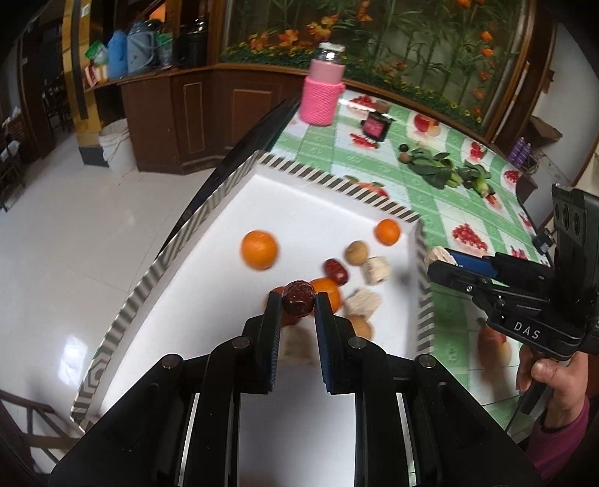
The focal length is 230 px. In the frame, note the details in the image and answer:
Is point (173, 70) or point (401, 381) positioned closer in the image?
point (401, 381)

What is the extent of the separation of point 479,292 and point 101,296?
4.285 ft

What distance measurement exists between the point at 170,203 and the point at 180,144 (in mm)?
391

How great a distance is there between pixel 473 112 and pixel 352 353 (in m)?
1.719

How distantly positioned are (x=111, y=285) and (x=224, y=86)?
124.5 centimetres

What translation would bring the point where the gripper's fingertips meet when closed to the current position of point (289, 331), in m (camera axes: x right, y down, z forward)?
(-0.005, 0.035, 0.046)

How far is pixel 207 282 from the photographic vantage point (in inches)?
7.35

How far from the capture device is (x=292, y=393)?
146mm

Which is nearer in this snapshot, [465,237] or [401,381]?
[401,381]

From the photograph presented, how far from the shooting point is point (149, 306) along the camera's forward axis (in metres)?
0.152

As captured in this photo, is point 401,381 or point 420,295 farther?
point 420,295

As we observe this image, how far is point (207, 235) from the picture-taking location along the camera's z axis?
215 mm

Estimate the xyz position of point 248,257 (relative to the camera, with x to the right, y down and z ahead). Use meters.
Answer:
(-0.041, 0.011, 0.191)

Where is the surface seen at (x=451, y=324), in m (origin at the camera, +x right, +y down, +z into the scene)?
(0.177, 0.091, 0.209)

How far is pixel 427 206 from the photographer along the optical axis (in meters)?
0.340

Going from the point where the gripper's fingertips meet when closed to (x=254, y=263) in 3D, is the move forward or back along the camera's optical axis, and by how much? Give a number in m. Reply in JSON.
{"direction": "forward", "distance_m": 0.063}

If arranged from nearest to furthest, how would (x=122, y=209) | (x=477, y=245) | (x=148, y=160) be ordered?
(x=477, y=245), (x=122, y=209), (x=148, y=160)

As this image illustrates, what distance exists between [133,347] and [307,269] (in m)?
0.172

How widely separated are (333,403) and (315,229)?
17.6 cm

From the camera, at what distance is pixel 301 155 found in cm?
36.1

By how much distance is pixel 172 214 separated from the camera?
1191 mm

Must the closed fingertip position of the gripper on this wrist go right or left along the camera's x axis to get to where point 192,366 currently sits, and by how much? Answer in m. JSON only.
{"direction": "left", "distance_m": 0.037}

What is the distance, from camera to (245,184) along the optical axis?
274mm

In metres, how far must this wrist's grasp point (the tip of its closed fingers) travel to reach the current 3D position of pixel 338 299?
0.060

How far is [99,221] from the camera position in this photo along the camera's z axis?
105.7 cm

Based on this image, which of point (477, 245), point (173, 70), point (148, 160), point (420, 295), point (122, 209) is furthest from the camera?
point (148, 160)

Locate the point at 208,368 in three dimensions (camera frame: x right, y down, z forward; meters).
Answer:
(-0.028, 0.039, 0.062)
